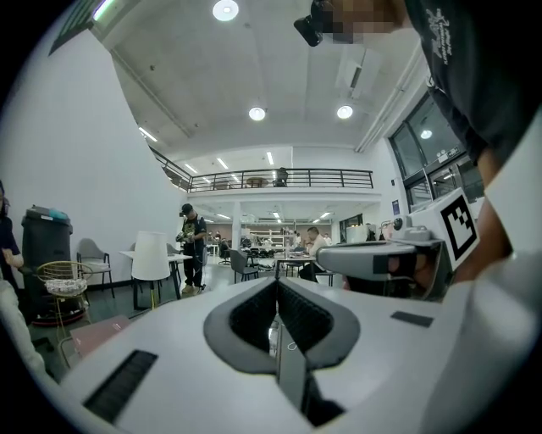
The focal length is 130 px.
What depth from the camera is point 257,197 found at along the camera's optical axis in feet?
14.54

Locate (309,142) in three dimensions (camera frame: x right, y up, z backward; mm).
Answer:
(1477, 3037, -4720)

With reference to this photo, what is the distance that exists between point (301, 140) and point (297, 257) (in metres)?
4.73

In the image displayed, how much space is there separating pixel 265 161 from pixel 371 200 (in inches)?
224.91

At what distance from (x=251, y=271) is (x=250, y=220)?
2643 millimetres

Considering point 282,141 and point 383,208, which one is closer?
point 383,208

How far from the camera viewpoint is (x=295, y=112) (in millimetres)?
4202

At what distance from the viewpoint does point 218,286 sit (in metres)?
2.47

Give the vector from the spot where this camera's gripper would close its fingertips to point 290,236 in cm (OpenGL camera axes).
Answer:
(60.3, -61.5, -430.1)

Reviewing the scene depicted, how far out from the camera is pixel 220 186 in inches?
210.30

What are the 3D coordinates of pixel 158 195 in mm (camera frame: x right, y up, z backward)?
(-2492, 470, -2225)

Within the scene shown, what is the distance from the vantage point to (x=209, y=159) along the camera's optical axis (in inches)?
263.04

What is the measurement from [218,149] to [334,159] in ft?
16.51

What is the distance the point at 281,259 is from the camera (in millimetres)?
1826

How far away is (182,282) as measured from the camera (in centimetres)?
220.8

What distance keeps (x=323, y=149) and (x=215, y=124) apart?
16.224 ft

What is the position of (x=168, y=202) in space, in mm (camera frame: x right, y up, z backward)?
(-2501, 355, -2567)

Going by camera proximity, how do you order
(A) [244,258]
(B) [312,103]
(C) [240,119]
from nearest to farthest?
(A) [244,258] → (B) [312,103] → (C) [240,119]

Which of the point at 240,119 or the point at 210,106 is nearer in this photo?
the point at 210,106

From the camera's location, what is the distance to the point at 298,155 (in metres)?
5.05

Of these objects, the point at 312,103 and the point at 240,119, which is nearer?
the point at 312,103

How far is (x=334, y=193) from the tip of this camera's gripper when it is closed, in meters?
4.60

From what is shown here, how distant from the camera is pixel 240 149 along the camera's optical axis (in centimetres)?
513.3

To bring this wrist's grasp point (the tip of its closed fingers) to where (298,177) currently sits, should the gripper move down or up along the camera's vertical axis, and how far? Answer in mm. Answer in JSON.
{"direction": "up", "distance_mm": 1563}

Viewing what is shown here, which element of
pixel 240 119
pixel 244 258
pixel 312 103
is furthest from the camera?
pixel 240 119

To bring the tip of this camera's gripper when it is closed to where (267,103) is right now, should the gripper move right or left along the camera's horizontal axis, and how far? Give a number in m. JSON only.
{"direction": "left", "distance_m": 0.242}

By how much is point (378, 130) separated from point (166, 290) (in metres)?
7.09
